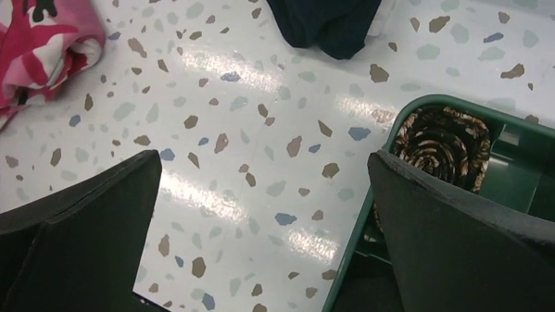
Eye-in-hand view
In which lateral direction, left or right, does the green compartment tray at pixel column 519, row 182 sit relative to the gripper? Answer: right
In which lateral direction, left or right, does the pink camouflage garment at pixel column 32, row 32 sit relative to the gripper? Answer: left
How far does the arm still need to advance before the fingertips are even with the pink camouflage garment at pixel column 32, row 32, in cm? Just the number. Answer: 21.7
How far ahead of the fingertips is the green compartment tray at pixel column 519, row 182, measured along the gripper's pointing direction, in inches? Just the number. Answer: 2.4
